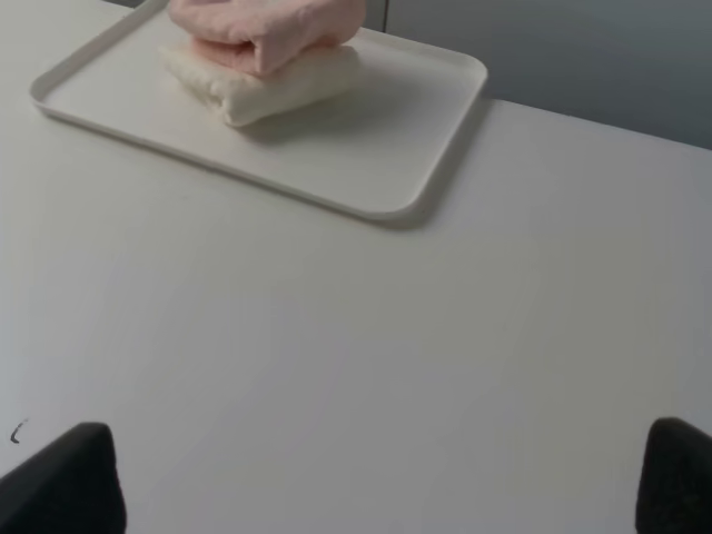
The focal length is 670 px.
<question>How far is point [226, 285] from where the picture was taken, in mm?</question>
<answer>Roughly 480 mm</answer>
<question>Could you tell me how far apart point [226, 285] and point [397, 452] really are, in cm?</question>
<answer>Roughly 17.3 cm</answer>
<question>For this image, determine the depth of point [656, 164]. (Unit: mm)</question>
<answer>Roughly 597 mm</answer>
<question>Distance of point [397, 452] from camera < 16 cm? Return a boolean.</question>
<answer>False</answer>
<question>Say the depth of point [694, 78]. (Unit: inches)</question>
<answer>Roughly 28.2 in</answer>
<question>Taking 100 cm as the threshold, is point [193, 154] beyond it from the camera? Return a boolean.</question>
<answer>False</answer>
